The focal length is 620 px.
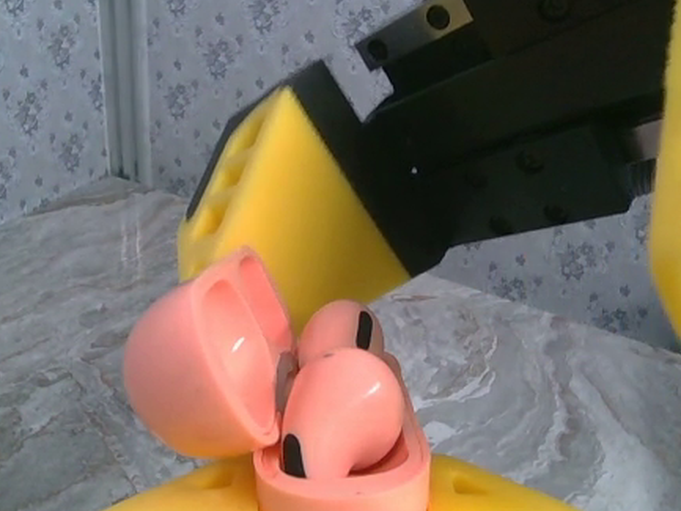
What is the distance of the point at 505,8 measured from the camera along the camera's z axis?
0.127 metres

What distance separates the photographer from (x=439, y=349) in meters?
0.569

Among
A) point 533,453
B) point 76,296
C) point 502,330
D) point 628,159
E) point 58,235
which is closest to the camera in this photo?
point 628,159

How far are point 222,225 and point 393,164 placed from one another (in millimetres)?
57

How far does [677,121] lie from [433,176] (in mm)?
101

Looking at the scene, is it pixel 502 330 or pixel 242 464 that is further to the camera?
pixel 502 330

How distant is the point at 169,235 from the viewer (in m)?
0.688

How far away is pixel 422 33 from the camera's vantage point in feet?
0.487

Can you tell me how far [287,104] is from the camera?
0.460ft

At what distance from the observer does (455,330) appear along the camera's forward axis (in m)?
0.597

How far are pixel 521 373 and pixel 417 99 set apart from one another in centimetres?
44.9

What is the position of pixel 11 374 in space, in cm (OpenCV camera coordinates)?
(-25.5, 9.3, 47.2)

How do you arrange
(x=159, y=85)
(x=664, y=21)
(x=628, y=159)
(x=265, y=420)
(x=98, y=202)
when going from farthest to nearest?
(x=159, y=85) → (x=98, y=202) → (x=628, y=159) → (x=664, y=21) → (x=265, y=420)

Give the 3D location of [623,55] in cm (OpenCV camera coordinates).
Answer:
(5.6, -3.9, 12.2)

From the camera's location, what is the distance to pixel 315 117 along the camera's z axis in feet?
0.480

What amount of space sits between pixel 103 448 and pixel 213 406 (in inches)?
15.76

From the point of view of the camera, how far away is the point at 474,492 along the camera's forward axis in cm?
7.9

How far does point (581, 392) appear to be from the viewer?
0.542 metres

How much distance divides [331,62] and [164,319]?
2.186 feet

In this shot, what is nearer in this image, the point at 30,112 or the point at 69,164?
the point at 30,112

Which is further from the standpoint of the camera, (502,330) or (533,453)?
(502,330)

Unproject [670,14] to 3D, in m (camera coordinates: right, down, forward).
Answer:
(0.060, -0.044, 0.113)

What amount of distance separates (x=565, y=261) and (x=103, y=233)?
1.683 ft
